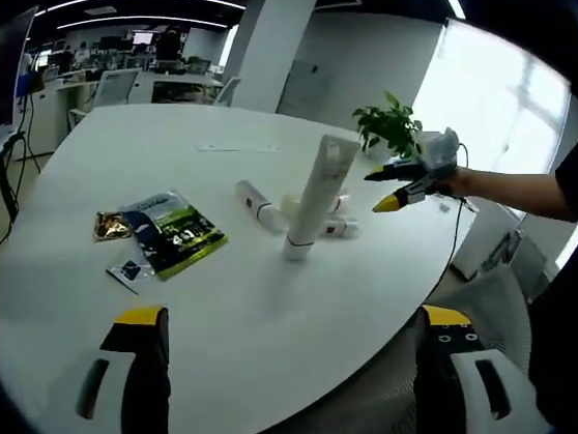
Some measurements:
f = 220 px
For the tall white tube at <337, 153>, is its width over 60 millimetres? (yes/no)
=> no
Which sits further from the lens, the green packet at <173, 234> or the tall white tube at <337, 153>?
=> the green packet
